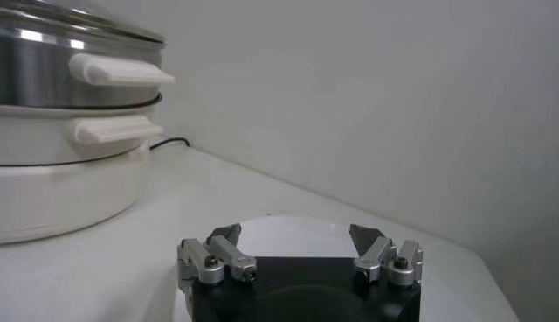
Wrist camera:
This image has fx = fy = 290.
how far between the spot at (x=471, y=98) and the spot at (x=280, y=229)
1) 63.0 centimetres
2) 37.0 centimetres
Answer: 2) 37.0 centimetres
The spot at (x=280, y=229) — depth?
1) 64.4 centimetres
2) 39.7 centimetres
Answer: 2) 39.7 centimetres
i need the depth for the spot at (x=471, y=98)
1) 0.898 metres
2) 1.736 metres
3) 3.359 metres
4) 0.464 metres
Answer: 4) 0.464 metres
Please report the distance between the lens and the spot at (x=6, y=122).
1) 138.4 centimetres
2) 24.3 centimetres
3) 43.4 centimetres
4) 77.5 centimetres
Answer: 2) 24.3 centimetres
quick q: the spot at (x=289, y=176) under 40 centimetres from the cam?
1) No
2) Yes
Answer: 1) No
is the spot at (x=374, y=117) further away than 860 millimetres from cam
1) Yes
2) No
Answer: 2) No
